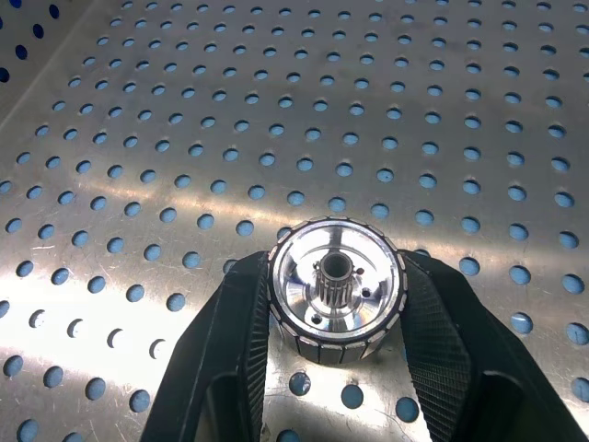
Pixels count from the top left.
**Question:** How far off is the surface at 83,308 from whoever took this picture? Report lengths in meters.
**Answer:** 0.134 meters.

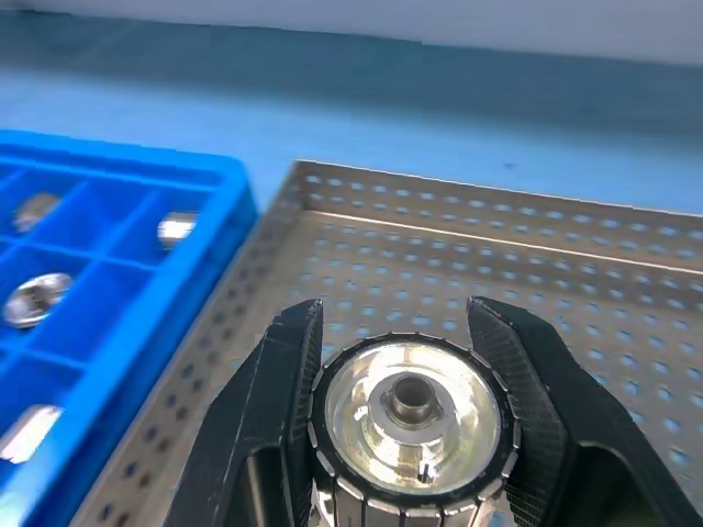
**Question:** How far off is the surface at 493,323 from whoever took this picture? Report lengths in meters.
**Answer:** 0.085 meters.

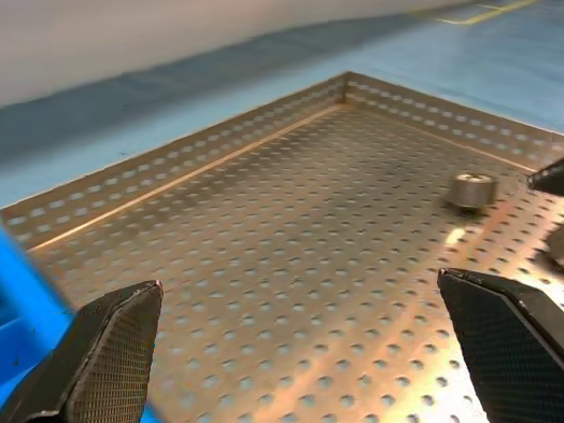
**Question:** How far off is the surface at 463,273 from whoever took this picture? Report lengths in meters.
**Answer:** 0.100 meters.

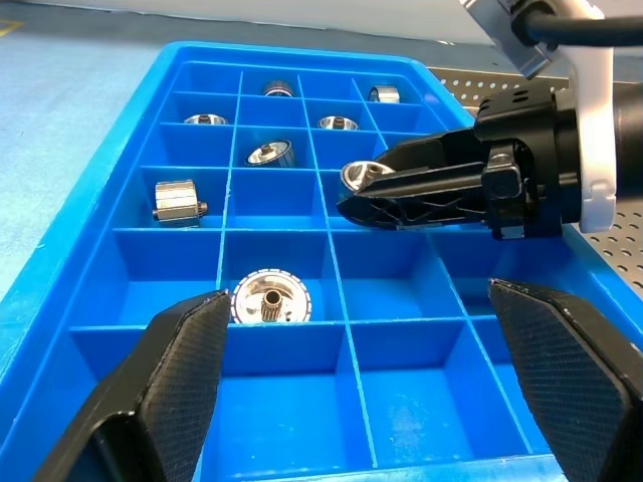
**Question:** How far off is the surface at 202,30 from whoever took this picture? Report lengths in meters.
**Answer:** 0.521 meters.

